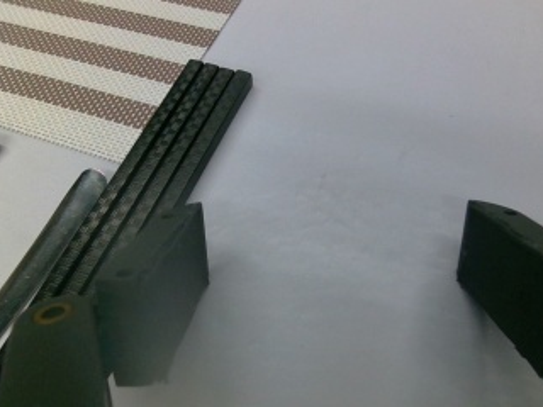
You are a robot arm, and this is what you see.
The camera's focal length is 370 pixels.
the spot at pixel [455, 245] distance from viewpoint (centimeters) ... 10.5
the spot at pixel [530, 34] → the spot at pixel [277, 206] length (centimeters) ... 13.2
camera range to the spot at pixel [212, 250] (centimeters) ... 11.0
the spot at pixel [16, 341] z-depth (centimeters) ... 5.5
